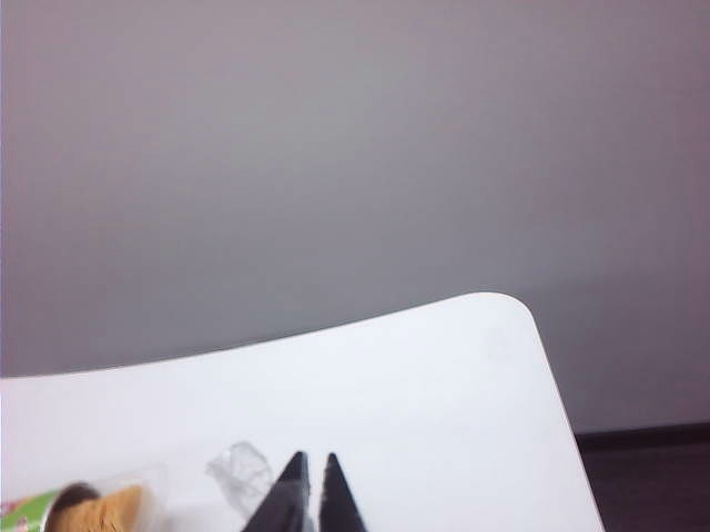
[request] If the gripper moves 18cm in the direction it points, is it still short of the chips near (x=105, y=512), or not?
[reply] No.
[request] does the gripper need to shift right to line up with the chips near (x=105, y=512)
[reply] No.
[request] Up or down, and how much, to bring the fingers in line with the chips near (x=105, y=512) in the wrist camera picture?
[reply] 22.6cm down.
